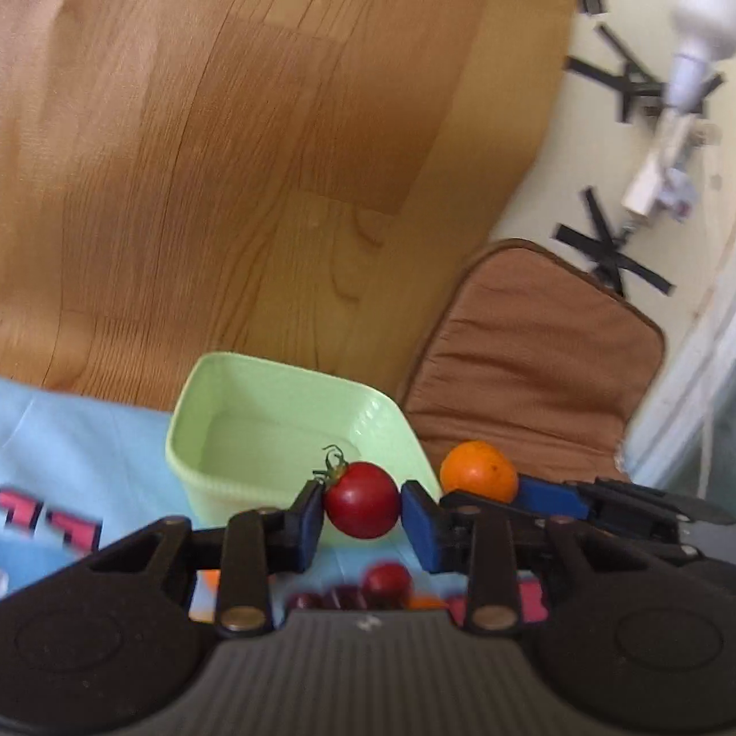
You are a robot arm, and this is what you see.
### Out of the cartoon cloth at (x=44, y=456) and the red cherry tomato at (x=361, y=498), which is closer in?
the red cherry tomato

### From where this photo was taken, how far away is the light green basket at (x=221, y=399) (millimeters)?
325 mm

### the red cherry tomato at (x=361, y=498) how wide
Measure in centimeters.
2.6 cm

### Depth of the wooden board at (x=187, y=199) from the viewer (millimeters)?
270 mm

